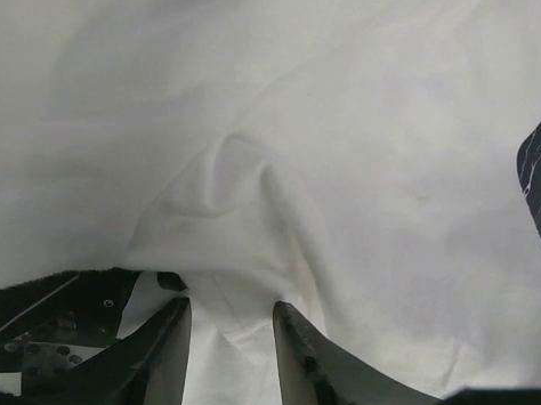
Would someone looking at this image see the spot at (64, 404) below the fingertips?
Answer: yes
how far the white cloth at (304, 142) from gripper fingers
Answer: roughly 0.061 meters
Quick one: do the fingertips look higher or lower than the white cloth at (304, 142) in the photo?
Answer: lower
